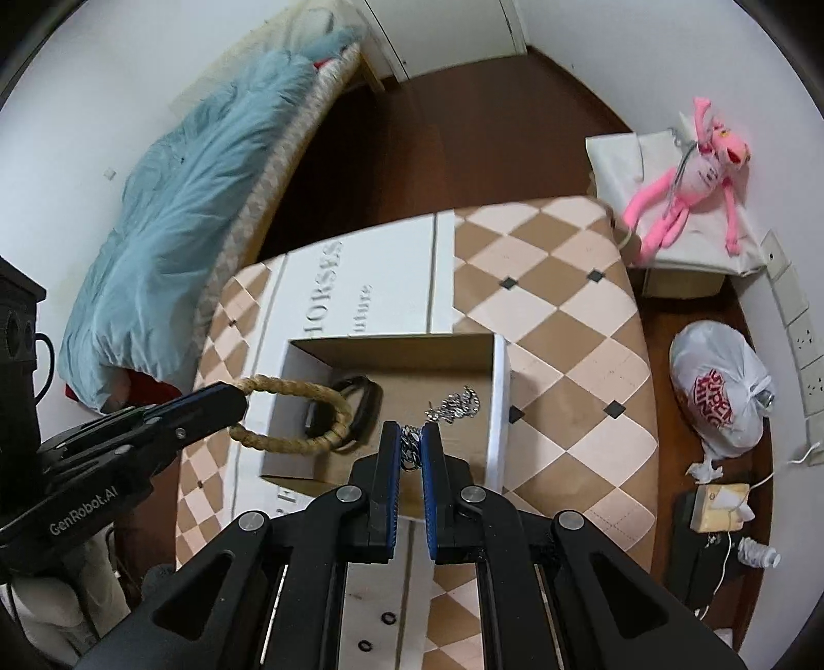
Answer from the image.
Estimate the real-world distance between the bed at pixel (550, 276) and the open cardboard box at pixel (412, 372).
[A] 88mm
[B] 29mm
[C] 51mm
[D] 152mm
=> [D] 152mm
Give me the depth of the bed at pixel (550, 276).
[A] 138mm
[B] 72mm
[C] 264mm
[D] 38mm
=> [C] 264mm
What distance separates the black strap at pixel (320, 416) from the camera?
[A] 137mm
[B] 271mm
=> [B] 271mm
